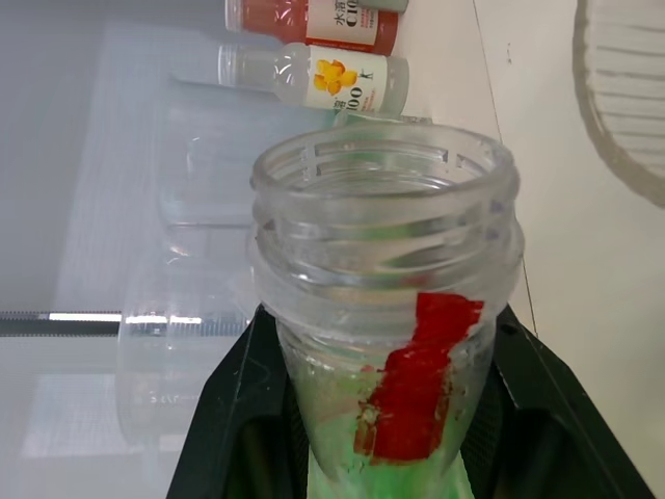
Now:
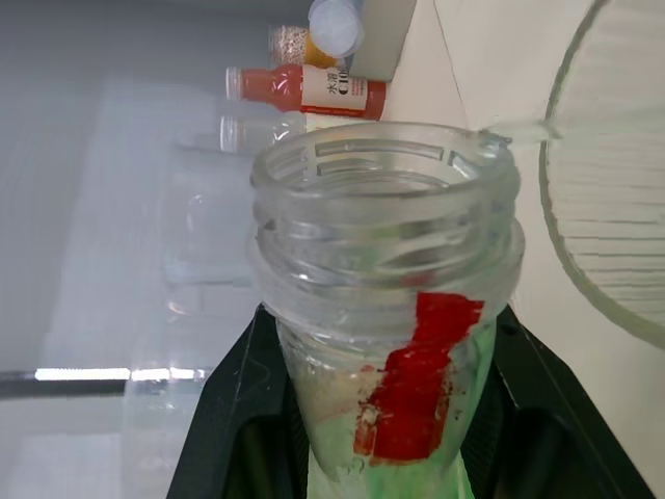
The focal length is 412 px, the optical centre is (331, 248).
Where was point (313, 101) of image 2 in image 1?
[318, 33]
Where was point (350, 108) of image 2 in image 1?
[358, 42]
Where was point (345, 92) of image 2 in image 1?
[353, 23]
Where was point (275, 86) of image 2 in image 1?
[278, 16]
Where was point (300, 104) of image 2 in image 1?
[305, 36]
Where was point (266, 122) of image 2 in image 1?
[267, 54]
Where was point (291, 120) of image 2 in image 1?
[294, 52]
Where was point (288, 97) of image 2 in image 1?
[291, 27]
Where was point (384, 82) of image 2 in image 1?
[397, 13]
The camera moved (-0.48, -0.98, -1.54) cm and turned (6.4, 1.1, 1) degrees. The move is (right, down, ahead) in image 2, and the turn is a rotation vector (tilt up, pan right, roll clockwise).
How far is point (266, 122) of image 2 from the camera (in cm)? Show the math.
In image 1: (267, 54)
Lens distortion: small
Corrected for the turn = (267, 54) rotated by (-6.4, -1.1, -1) degrees = (259, 108)
Disparity in y = 108 - 122 = -14 px
Pixels from centre = 108 - 248 = -140 px
Depth = (focal length * move down - pixels from centre * move ahead) / disparity = (412 * (-0.98) - (-140) * (-1.54)) / (-14) = (-403.76 - 215.6) / (-14) = -619.36 / (-14) = 44.2 cm
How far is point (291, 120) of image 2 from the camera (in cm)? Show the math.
In image 1: (294, 52)
Lens distortion: small
Corrected for the turn = (294, 52) rotated by (-6.4, -1.1, -1) degrees = (285, 106)
Disparity in y = 106 - 120 = -14 px
Pixels from centre = 106 - 248 = -142 px
Depth = (focal length * move down - pixels from centre * move ahead) / disparity = (412 * (-0.98) - (-142) * (-1.54)) / (-14) = (-403.76 - 218.68) / (-14) = -622.44 / (-14) = 44.5 cm
